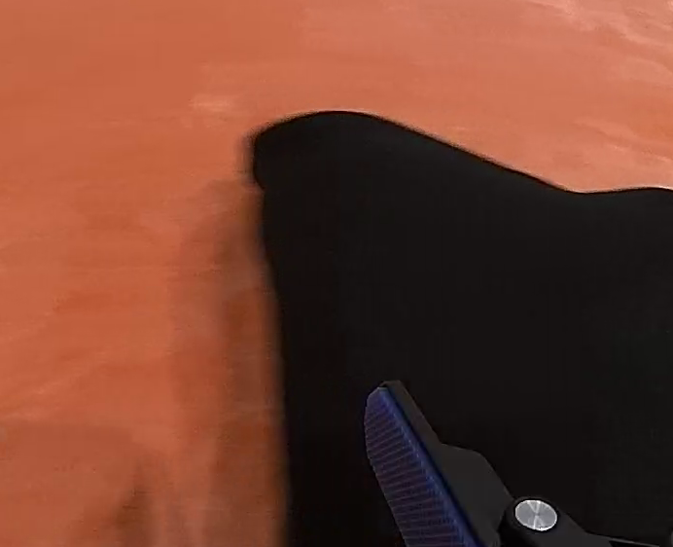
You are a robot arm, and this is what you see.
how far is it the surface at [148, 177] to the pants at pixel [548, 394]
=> They're about 21.7cm apart.
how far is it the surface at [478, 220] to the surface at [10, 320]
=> They're about 20.4cm apart.
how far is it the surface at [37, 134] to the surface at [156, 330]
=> They're about 15.1cm apart.
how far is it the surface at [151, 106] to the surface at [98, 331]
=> They're about 15.7cm apart.
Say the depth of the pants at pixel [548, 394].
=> 21.6cm.
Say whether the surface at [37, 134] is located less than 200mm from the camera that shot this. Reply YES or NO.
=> NO
